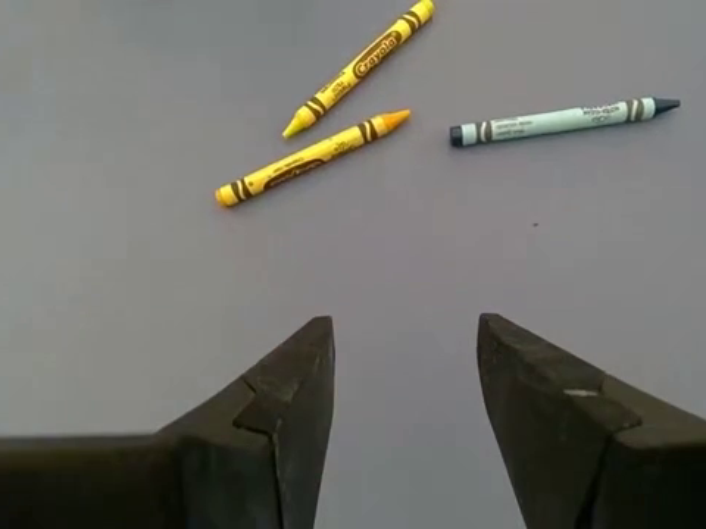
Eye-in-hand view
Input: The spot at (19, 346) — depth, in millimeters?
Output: 209
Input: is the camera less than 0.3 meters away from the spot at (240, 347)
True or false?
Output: true
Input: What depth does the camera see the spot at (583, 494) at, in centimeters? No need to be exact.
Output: 7
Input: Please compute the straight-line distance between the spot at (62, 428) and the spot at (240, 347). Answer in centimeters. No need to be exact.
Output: 8
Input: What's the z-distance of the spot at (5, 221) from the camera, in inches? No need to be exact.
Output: 9
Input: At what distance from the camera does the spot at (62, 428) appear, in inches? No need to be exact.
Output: 8
